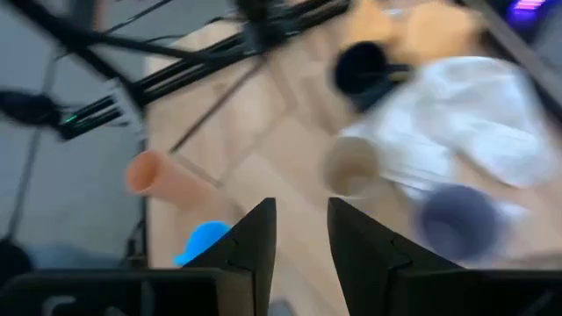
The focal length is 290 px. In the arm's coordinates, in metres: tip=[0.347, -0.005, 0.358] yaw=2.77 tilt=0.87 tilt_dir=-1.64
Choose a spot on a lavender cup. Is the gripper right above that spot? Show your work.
Lavender cup: pixel (457, 219)
Going straight down, the gripper lands at: (370, 277)
Offset right in the image ~ 0.107 m
Offset up in the image ~ 0.049 m
Image right, in the arm's axes = (cos(yaw), sin(yaw)) = (cos(2.77), sin(2.77)) = (-0.932, 0.363)
Image up, in the arm's axes = (-sin(yaw), cos(yaw)) = (-0.363, -0.932)
Move = offset right * image right + offset up * image up = 0.107 * (-0.932, 0.363) + 0.049 * (-0.363, -0.932) = (-0.118, -0.007) m
Target = tip + move = (0.347, -0.005) + (-0.118, -0.007) = (0.229, -0.012) m
Length of the move = sqrt((-0.118)**2 + (-0.007)**2) = 0.118 m
Lined up (within 0.02 m)? 0.118 >= 0.02, so no
